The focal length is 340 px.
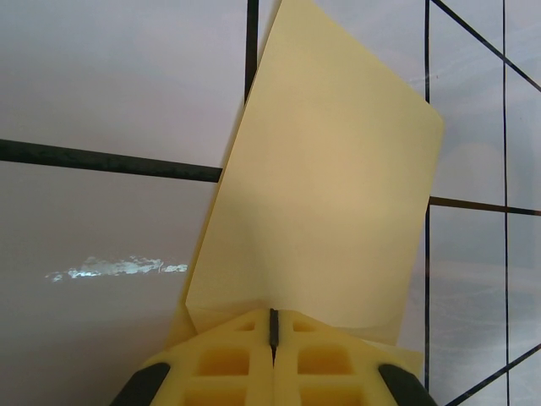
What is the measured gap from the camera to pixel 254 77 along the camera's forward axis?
97 millimetres

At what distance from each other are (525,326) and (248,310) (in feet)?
0.775

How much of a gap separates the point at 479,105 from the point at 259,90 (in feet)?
0.526

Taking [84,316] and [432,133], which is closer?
[84,316]

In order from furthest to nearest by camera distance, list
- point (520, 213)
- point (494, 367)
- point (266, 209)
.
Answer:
point (520, 213), point (494, 367), point (266, 209)

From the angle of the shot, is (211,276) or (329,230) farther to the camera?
(329,230)

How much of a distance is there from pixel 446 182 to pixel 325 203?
0.088 m

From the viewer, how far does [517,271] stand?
0.735ft

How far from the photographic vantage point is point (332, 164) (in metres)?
0.116

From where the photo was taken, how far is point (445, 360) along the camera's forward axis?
0.161 metres

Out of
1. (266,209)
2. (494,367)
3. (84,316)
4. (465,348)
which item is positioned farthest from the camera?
(494,367)

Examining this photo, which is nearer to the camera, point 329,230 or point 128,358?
point 128,358

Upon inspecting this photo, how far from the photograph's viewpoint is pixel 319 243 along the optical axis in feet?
0.364

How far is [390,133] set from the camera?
0.138 meters

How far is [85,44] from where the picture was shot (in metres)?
0.071

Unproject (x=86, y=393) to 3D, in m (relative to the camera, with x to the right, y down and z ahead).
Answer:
(-0.038, 0.039, 0.069)

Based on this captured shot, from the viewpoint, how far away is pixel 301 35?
0.109 m

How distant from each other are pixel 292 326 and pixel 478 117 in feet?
0.591

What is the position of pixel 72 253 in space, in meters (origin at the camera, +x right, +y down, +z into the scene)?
(-0.040, 0.010, 0.068)

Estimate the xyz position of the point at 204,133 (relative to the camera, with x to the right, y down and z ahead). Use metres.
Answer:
(-0.017, -0.019, 0.087)

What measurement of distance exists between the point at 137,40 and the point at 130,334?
0.221 feet

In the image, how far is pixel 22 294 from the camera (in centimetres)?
6.3
